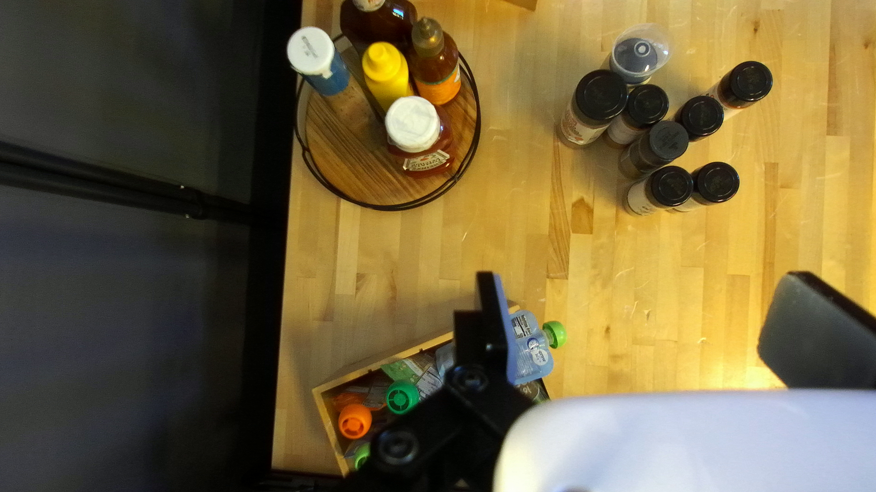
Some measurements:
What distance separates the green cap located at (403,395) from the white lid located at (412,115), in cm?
28 centimetres

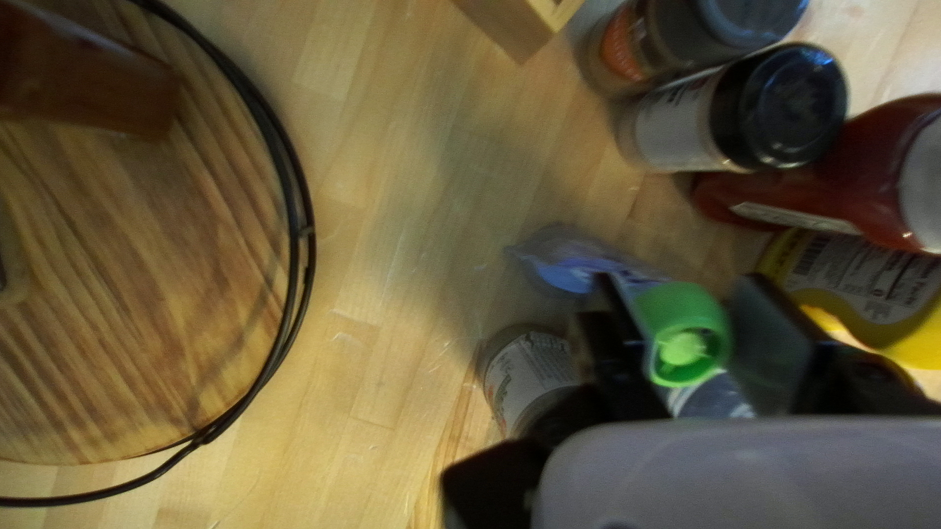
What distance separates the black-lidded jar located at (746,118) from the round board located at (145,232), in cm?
26 centimetres

